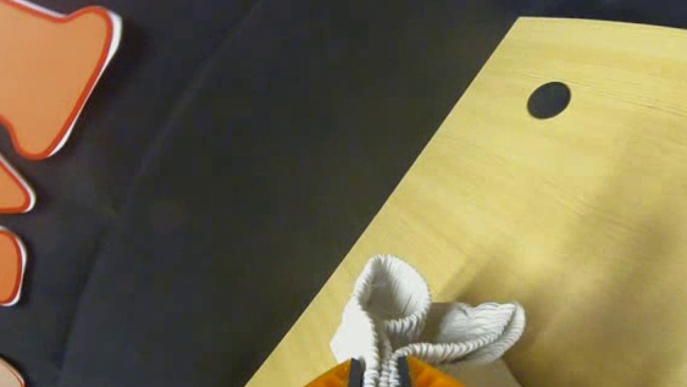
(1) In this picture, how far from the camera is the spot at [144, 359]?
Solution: About 18.2 in.
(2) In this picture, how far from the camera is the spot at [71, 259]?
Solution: About 13.9 in.
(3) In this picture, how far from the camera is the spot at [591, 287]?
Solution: About 7.9 in.
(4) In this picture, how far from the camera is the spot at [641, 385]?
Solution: About 5.5 in.
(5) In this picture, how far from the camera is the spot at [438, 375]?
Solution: About 4.5 in.
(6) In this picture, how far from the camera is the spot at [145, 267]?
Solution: About 15.9 in.
